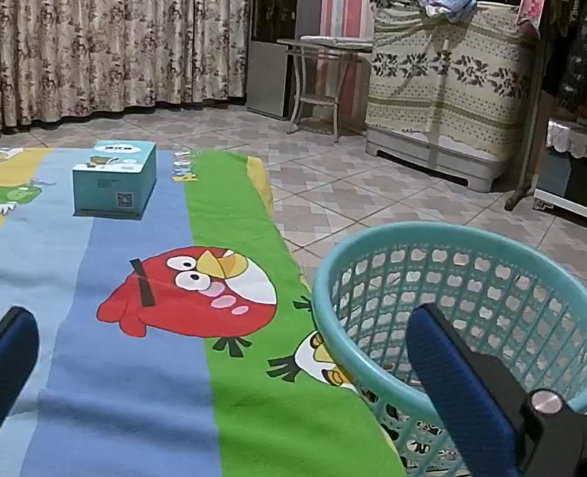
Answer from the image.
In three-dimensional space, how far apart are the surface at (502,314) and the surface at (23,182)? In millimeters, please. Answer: I get 541 mm.
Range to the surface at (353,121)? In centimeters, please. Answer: 271.4 cm from the camera.
